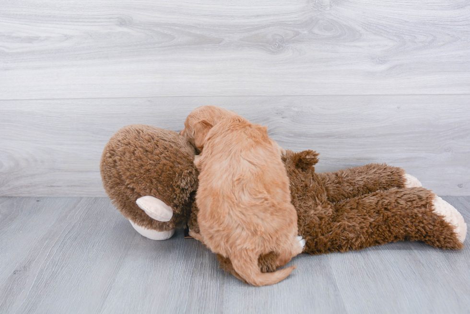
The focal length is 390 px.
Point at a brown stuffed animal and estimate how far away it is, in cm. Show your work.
Location: (316, 196)
Opposite edges: (103, 173), (465, 225)
Apparent span = √((465 - 103)² + (225 - 173)²) = 366 px
True span ≈ 55.0 cm
Distance = focal length · true span / apparent span = 390 · 55.0 / 366 = 58.6 cm
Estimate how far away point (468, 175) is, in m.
0.725
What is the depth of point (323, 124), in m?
0.688
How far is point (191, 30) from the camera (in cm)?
64.2
